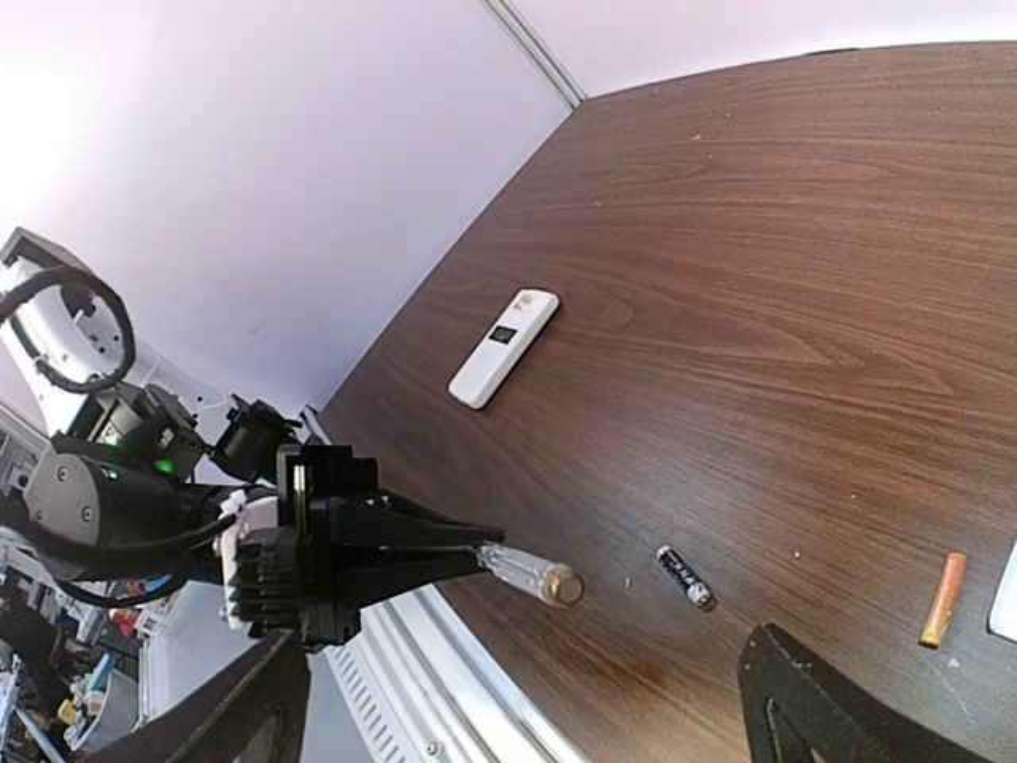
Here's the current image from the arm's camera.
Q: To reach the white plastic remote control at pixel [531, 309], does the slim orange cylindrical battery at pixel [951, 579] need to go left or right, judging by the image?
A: left
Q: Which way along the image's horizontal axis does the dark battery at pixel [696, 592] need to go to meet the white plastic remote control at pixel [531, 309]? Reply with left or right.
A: left
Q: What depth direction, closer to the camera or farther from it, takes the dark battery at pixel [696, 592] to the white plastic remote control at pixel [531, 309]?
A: farther
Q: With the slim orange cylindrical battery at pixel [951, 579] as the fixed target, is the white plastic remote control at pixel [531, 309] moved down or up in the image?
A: down
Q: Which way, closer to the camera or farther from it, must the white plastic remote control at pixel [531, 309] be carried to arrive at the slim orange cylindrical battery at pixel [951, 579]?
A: closer
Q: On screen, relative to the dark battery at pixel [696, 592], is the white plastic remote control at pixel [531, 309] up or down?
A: up
